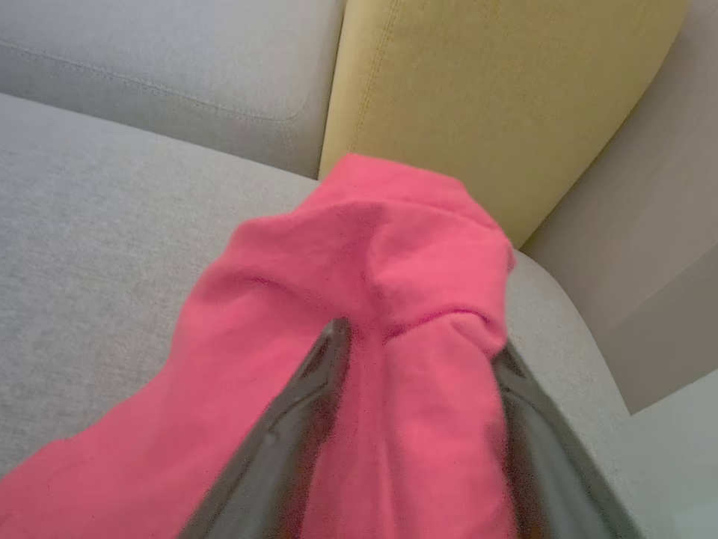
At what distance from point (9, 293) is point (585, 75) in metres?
0.464

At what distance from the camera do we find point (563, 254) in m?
0.458

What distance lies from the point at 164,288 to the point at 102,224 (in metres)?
0.057

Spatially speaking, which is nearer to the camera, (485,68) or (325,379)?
(325,379)

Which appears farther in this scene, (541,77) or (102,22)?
(102,22)

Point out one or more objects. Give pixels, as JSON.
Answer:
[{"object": "garment", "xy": [376, 247]}]

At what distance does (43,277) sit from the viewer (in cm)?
19.0

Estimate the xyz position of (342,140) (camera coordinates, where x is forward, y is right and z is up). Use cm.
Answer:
(44.6, -1.7, 14.9)

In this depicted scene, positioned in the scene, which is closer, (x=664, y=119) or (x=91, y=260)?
(x=91, y=260)

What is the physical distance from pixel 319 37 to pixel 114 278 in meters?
0.687

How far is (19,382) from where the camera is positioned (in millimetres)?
156

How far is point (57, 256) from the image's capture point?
0.660ft

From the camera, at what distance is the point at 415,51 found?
0.352 metres

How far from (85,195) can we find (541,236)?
1.621 ft

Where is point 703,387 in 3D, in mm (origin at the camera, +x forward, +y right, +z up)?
(452, 495, -168)

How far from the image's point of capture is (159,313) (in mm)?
196

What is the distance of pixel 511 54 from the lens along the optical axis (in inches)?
13.48

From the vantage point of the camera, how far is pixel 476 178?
0.433 m
